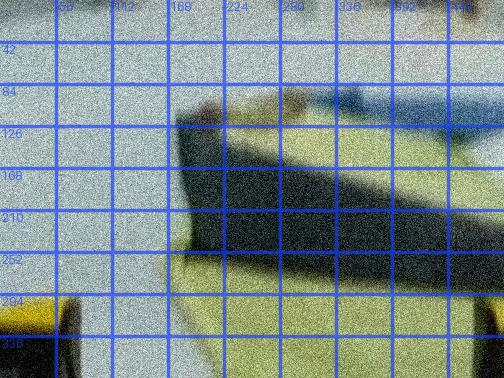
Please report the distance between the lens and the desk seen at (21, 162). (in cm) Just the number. 33.1
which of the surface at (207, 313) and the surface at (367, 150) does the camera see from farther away surface at (367, 150)
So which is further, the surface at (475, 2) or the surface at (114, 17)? surface at (475, 2)
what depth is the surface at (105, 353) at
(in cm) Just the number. 19.8
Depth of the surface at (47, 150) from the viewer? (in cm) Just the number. 35.0
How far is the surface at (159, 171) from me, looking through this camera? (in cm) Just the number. 34.2
